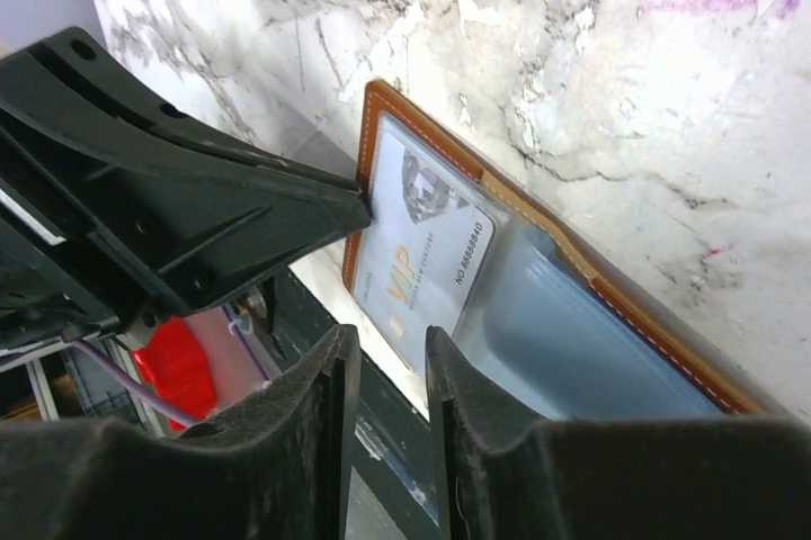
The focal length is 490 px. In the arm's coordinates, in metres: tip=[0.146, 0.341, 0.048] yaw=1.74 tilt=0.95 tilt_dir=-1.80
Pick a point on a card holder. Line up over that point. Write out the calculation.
Card holder: at (562, 331)
Going straight down, the gripper lands at: (457, 302)
Error right in the picture ≈ 0.040 m
Error up in the picture ≈ 0.012 m (as if seen from straight overhead; perspective puts the point's pixel below the landing spot)
Picture right, in the arm's axes = (cos(yaw), sin(yaw)) = (cos(1.74), sin(1.74)) = (-0.168, 0.986)
Picture up, in the arm's axes = (-sin(yaw), cos(yaw)) = (-0.986, -0.168)
Move = error right × picture right + error up × picture up = 0.040 × (-0.168, 0.986) + 0.012 × (-0.986, -0.168) = (-0.019, 0.037) m
Goal = tip + move = (0.146, 0.341) + (-0.019, 0.037) = (0.127, 0.378) m
Length of the move = √((-0.019)² + 0.037²) = 0.042 m
Lined up before the move (within 0.02 m)? 0.042 ≥ 0.02, so no
